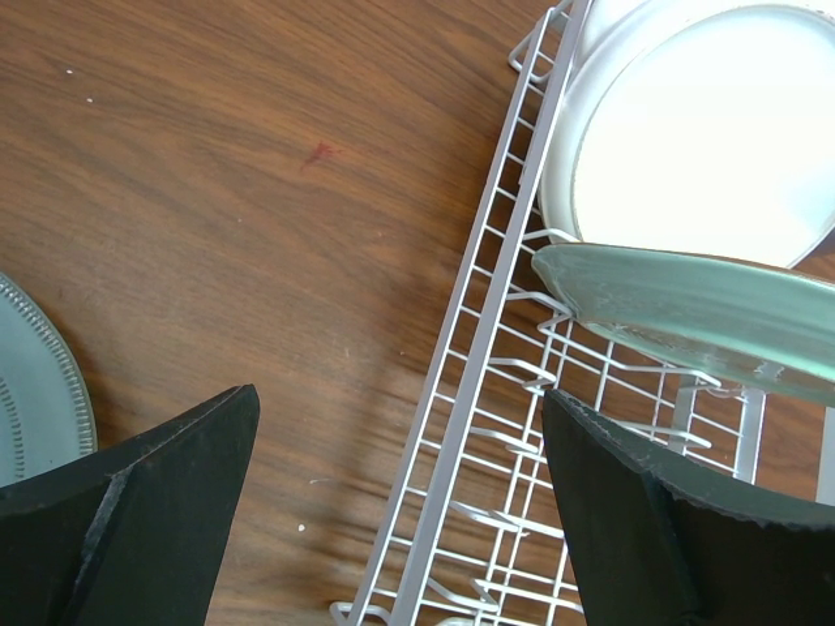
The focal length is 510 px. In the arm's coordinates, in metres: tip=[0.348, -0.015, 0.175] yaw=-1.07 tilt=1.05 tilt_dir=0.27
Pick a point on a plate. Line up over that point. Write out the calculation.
Plate: pixel (47, 427)
Spot straight below the gripper: (302, 400)
Gap right in the picture ≈ -0.114 m
Gap up in the picture ≈ -0.013 m
Picture right, in the arm's axes = (cos(yaw), sin(yaw)) = (cos(-1.07), sin(-1.07)) = (0.480, -0.877)
Picture up, in the arm's axes = (-sin(yaw), cos(yaw)) = (0.877, 0.480)
Move = gap right * picture right + gap up * picture up = -0.114 * (0.480, -0.877) + (-0.013) * (0.877, 0.480) = (-0.066, 0.094) m
Goal = tip + move = (0.348, -0.015) + (-0.066, 0.094) = (0.282, 0.079) m
Distance to move = sqrt((-0.066)^2 + 0.094^2) = 0.115 m
Lined up before the move (within 0.02 m)? 0.115 >= 0.02, so no
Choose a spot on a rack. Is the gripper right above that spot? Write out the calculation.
Rack: pixel (467, 551)
Spot straight below the gripper: (302, 400)
Gap right in the picture ≈ 0.109 m
Gap up in the picture ≈ -0.096 m
Picture right, in the arm's axes = (cos(yaw), sin(yaw)) = (cos(-1.07), sin(-1.07)) = (0.480, -0.877)
Picture up, in the arm's axes = (-sin(yaw), cos(yaw)) = (0.877, 0.480)
Move = gap right * picture right + gap up * picture up = 0.109 * (0.480, -0.877) + (-0.096) * (0.877, 0.480) = (-0.032, -0.142) m
Goal = tip + move = (0.348, -0.015) + (-0.032, -0.142) = (0.316, -0.157) m
Distance to move = sqrt((-0.032)^2 + (-0.142)^2) = 0.146 m
Lined up (within 0.02 m)? 0.146 >= 0.02, so no
